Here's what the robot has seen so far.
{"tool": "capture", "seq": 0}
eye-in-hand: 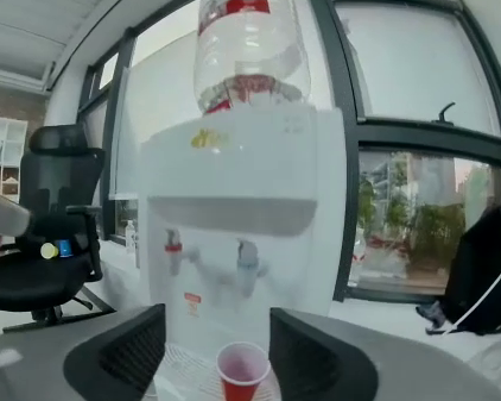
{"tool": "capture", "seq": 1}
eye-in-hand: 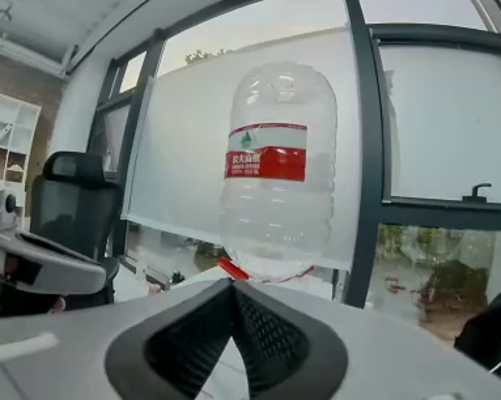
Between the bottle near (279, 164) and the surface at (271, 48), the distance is 1055 millimeters.
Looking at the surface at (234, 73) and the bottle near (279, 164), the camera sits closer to the bottle near (279, 164).
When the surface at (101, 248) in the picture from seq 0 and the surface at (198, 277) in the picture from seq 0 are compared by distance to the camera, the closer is the surface at (198, 277) in the picture from seq 0.
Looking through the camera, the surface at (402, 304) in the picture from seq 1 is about 701 millimeters away.
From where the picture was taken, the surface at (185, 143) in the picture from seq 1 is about 1204 millimeters away.
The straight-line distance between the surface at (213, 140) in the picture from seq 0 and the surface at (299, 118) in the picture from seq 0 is 101 millimeters.
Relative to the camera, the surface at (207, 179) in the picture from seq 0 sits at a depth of 214 millimeters.
